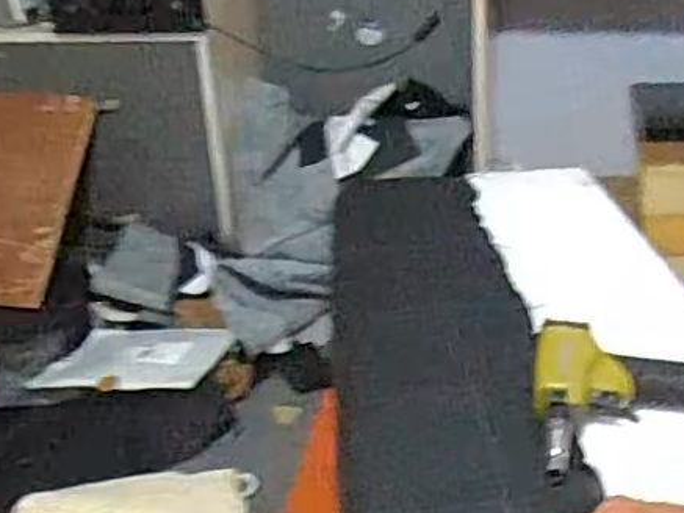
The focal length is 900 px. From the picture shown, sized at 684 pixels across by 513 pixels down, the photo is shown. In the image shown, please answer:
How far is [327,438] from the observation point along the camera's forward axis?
4.563 feet

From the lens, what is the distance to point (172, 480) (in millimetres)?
1230

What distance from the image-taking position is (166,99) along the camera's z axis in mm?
1809

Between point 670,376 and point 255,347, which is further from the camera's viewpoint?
point 255,347

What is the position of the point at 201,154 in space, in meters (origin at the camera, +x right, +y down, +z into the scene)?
(-0.285, -0.209, 1.847)

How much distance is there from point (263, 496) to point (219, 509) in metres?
0.069

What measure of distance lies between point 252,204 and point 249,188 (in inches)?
1.24

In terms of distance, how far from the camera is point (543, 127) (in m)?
2.095

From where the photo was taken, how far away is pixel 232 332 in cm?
160.3

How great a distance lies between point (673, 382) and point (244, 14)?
1343 mm

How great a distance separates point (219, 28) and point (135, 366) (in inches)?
28.00

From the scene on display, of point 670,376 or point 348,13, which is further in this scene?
point 348,13

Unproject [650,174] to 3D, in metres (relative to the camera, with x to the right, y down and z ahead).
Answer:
(0.559, -0.149, 1.594)

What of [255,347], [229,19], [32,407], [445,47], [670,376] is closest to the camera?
[670,376]

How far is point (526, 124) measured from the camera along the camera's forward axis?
2.089 metres

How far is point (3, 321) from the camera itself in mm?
1619

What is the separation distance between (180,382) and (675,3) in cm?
122.9

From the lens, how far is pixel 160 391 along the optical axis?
1.428 m

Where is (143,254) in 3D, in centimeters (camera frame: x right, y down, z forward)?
(-37.0, -0.5, 171.2)

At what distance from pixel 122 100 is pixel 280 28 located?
1.148ft

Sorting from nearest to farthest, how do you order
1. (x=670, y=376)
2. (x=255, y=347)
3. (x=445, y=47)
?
(x=670, y=376), (x=255, y=347), (x=445, y=47)

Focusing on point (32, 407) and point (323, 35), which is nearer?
point (32, 407)

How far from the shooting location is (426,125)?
1721 mm
